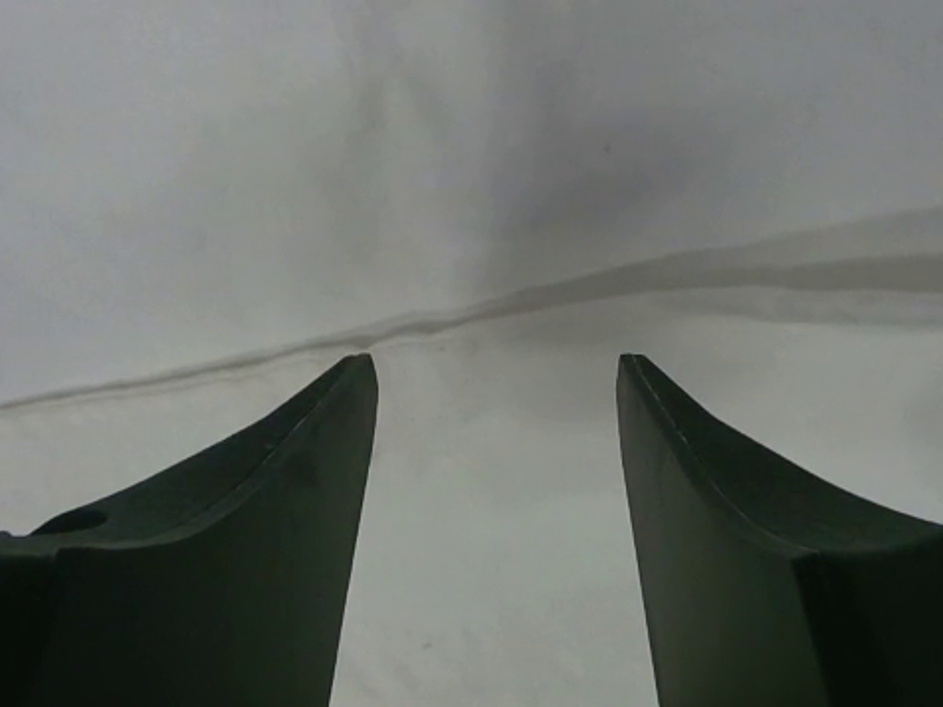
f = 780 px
In the pointing direction, the distance still to close between the jaws and the white cloth at <500, 90> is 52 millimeters.
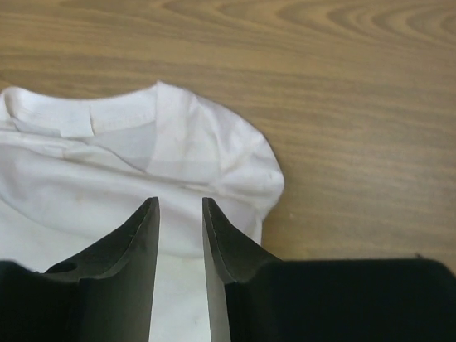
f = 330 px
In the pointing direction, the distance still to close between the jaws and the white cloth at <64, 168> is 76 millimeters.
